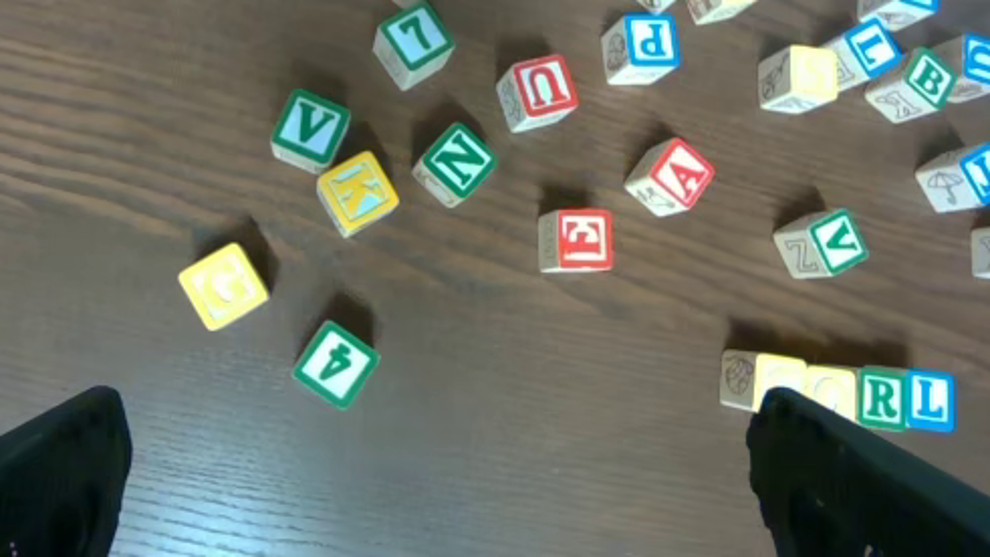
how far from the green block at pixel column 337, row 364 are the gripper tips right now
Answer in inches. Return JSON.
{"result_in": 8.4}
